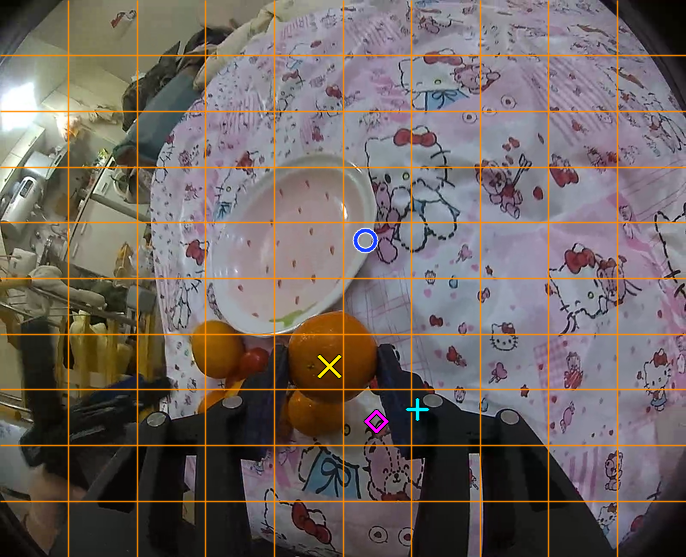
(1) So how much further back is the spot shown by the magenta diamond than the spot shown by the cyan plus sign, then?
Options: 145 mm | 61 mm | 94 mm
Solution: 94 mm
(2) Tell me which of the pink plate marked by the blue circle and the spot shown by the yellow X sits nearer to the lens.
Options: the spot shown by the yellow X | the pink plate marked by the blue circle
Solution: the spot shown by the yellow X
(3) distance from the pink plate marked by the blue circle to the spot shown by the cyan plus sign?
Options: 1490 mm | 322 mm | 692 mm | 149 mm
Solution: 149 mm
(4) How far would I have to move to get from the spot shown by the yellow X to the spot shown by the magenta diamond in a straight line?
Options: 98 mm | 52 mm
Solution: 98 mm
